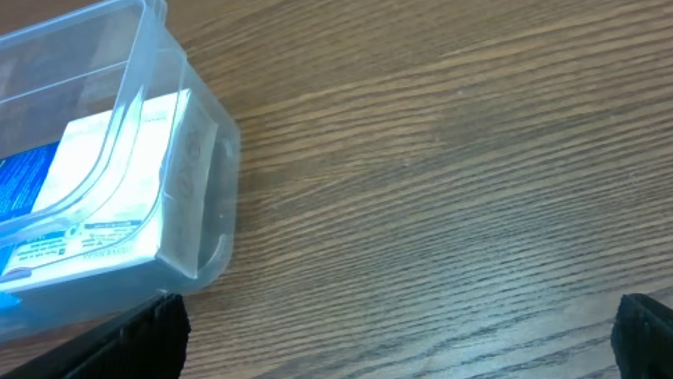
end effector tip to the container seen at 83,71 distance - 10in
